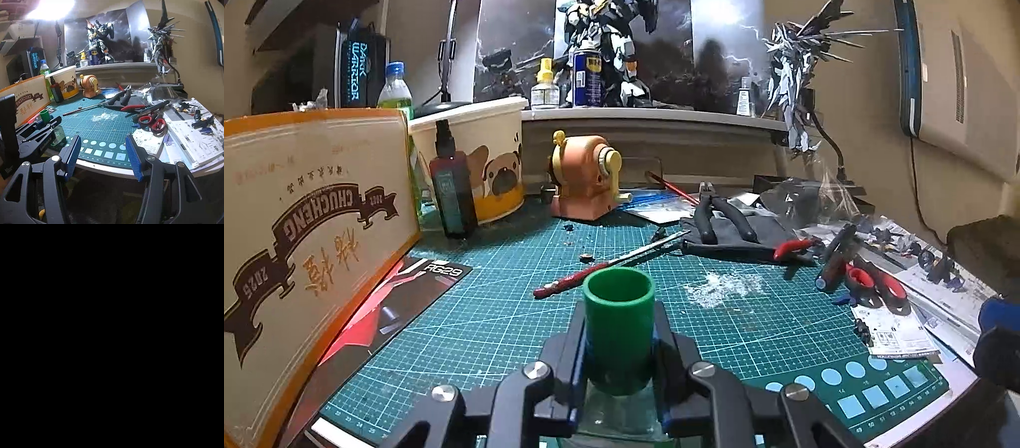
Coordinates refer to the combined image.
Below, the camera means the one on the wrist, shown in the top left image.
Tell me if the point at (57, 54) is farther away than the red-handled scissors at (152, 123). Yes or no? Yes.
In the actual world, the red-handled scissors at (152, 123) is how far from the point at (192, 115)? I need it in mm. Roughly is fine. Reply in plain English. They're about 148mm apart.
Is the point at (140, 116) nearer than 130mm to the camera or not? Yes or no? No.
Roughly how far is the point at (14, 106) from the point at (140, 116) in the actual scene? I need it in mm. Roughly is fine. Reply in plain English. About 270mm.
